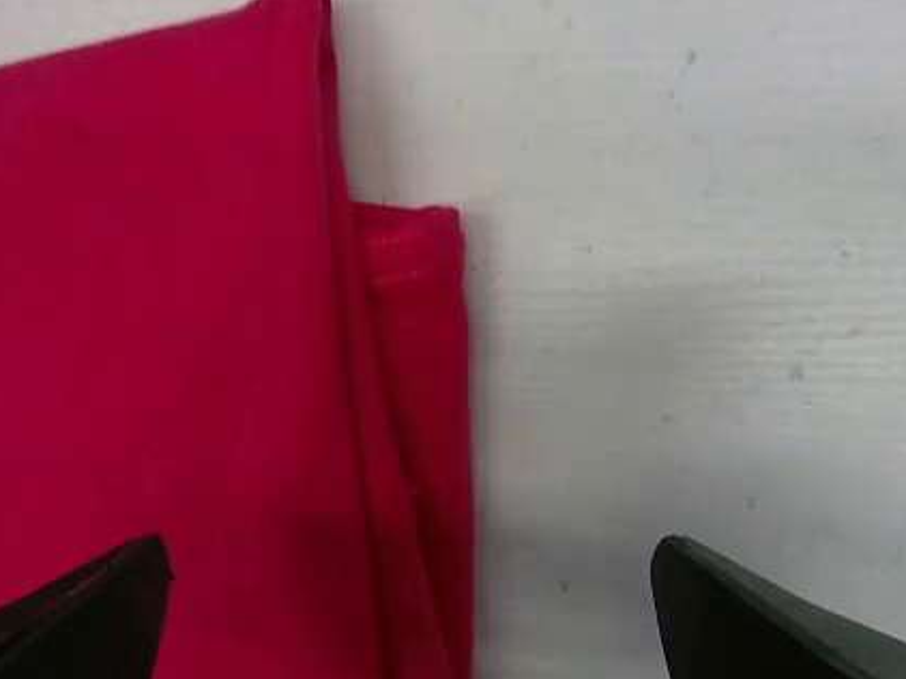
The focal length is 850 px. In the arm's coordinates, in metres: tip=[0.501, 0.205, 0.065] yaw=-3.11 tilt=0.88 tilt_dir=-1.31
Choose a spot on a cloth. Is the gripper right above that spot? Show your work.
Cloth: pixel (63, 304)
Where the gripper would land: (453, 535)
Offset right in the picture ≈ -0.095 m
Offset up in the picture ≈ 0.053 m
Picture right, in the arm's axes = (cos(yaw), sin(yaw)) = (cos(-3.11), sin(-3.11)) = (-1.000, -0.032)
Picture up, in the arm's axes = (-sin(yaw), cos(yaw)) = (0.032, -1.000)
Move = offset right × picture right + offset up × picture up = -0.095 × (-1.000, -0.032) + 0.053 × (0.032, -1.000) = (0.097, -0.050) m
Target = tip + move = (0.501, 0.205) + (0.097, -0.050) = (0.598, 0.155) m
Length of the move = √(0.097² + (-0.050)²) = 0.109 m
Lined up (within 0.02 m)? 0.109 ≥ 0.02, so no
